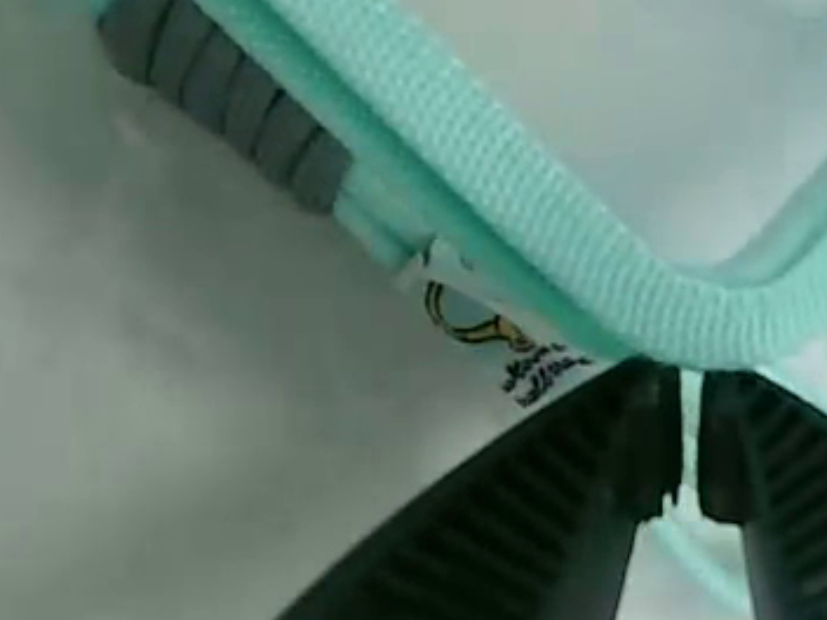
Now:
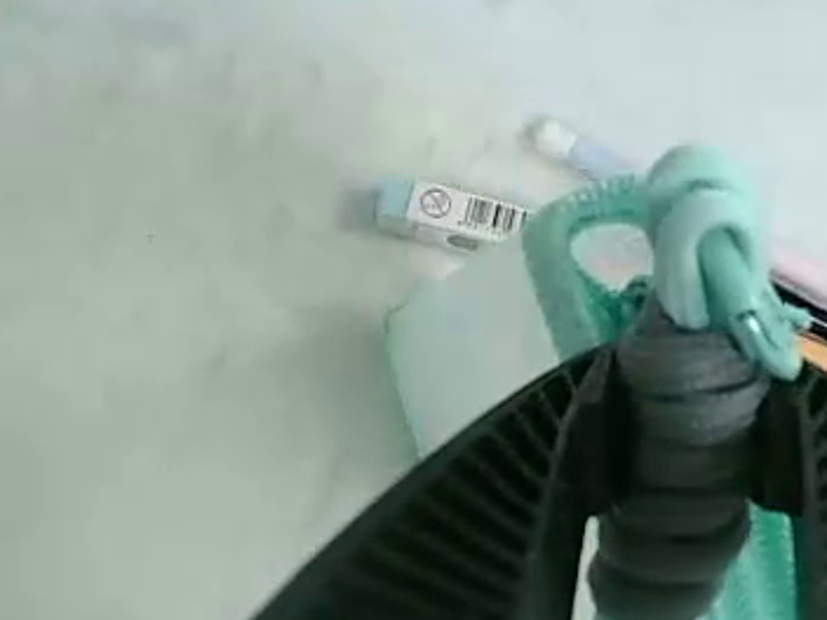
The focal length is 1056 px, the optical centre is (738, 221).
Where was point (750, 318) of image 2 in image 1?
moved
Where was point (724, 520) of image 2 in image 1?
moved
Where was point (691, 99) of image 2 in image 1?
out of view
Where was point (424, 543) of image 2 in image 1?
on the gripper
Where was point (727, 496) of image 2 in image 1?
moved
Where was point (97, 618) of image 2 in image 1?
out of view
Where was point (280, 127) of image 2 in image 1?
out of view
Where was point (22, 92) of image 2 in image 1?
out of view
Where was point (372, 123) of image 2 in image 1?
out of view
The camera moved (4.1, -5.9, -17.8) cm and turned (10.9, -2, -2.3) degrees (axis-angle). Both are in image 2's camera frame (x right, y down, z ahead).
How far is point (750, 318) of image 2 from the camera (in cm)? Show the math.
In image 1: it moved, so can't triangulate
Depth ≈ 12.9 cm
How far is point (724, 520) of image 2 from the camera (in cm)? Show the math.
In image 1: it moved, so can't triangulate
Depth ≈ 13.1 cm
